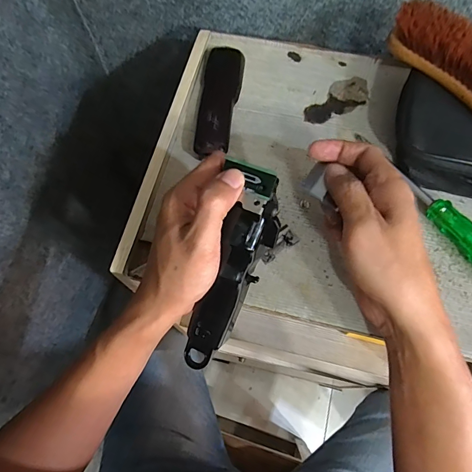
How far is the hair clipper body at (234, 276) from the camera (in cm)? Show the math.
Endpoints: (247, 163), (201, 369)
Real size ~ 17.2 cm
Size in the image = sqrt((247 - 201)**2 + (369 - 163)**2) = 211 px
Focal length ~ 380 px
Distance = focal length * real size / size in the image = 380 * 17.2 / 211 = 31.0 cm
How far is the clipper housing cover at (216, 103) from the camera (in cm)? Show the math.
Endpoints: (225, 46), (207, 156)
Real size ~ 11.6 cm
Size in the image = sqrt((225 - 207)**2 + (156 - 46)**2) = 111 px
Distance = focal length * real size / size in the image = 380 * 11.6 / 111 = 39.7 cm
